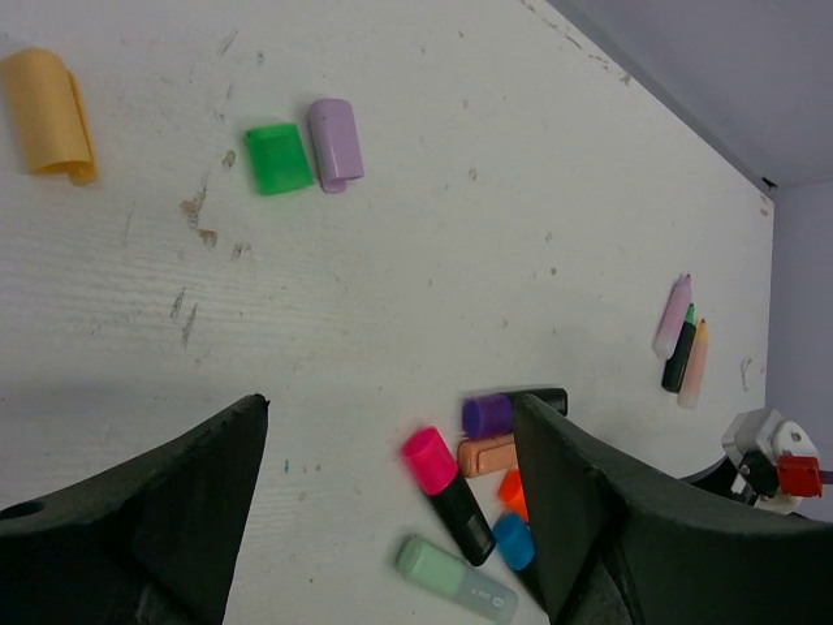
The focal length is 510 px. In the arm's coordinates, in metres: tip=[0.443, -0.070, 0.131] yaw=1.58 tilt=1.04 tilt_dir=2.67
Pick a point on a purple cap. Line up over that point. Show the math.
Purple cap: at (487, 416)
Where the gripper would land: (247, 371)
Error right in the image ≈ 0.151 m
Error up in the image ≈ -0.034 m
Image right, in the arm's axes = (cos(yaw), sin(yaw)) = (cos(1.58), sin(1.58)) = (-0.009, 1.000)
Image up, in the arm's axes = (-sin(yaw), cos(yaw)) = (-1.000, -0.009)
Move = error right * image right + error up * image up = 0.151 * (-0.009, 1.000) + (-0.034) * (-1.000, -0.009) = (0.033, 0.151) m
Target = tip + move = (0.443, -0.070) + (0.033, 0.151) = (0.476, 0.081) m
Distance to move = sqrt(0.033^2 + 0.151^2) = 0.155 m
Lined up before moving (within 0.02 m)? 0.155 >= 0.02, so no
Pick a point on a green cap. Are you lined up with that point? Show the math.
Green cap: at (276, 149)
Where the gripper would land: (247, 371)
Error right in the image ≈ 0.006 m
Error up in the image ≈ 0.105 m
Image right, in the arm's axes = (cos(yaw), sin(yaw)) = (cos(1.58), sin(1.58)) = (-0.009, 1.000)
Image up, in the arm's axes = (-sin(yaw), cos(yaw)) = (-1.000, -0.009)
Move = error right * image right + error up * image up = 0.006 * (-0.009, 1.000) + 0.105 * (-1.000, -0.009) = (-0.105, 0.005) m
Target = tip + move = (0.443, -0.070) + (-0.105, 0.005) = (0.338, -0.065) m
Distance to move = sqrt((-0.105)^2 + 0.005^2) = 0.105 m
Lined up (within 0.02 m)? 0.105 >= 0.02, so no
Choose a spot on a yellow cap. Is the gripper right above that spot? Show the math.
Yellow cap: at (42, 91)
Where the gripper would land: (247, 371)
Error right in the image ≈ -0.082 m
Error up in the image ≈ 0.103 m
Image right, in the arm's axes = (cos(yaw), sin(yaw)) = (cos(1.58), sin(1.58)) = (-0.009, 1.000)
Image up, in the arm's axes = (-sin(yaw), cos(yaw)) = (-1.000, -0.009)
Move = error right * image right + error up * image up = -0.082 * (-0.009, 1.000) + 0.103 * (-1.000, -0.009) = (-0.102, -0.083) m
Target = tip + move = (0.443, -0.070) + (-0.102, -0.083) = (0.341, -0.153) m
Distance to move = sqrt((-0.102)^2 + (-0.083)^2) = 0.132 m
Lined up (within 0.02 m)? 0.132 >= 0.02, so no
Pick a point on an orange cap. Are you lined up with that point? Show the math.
Orange cap: at (510, 491)
Where the gripper would land: (247, 371)
Error right in the image ≈ 0.183 m
Error up in the image ≈ -0.092 m
Image right, in the arm's axes = (cos(yaw), sin(yaw)) = (cos(1.58), sin(1.58)) = (-0.009, 1.000)
Image up, in the arm's axes = (-sin(yaw), cos(yaw)) = (-1.000, -0.009)
Move = error right * image right + error up * image up = 0.183 * (-0.009, 1.000) + (-0.092) * (-1.000, -0.009) = (0.090, 0.184) m
Target = tip + move = (0.443, -0.070) + (0.090, 0.184) = (0.533, 0.114) m
Distance to move = sqrt(0.090^2 + 0.184^2) = 0.205 m
Lined up (within 0.02 m)? 0.205 >= 0.02, so no
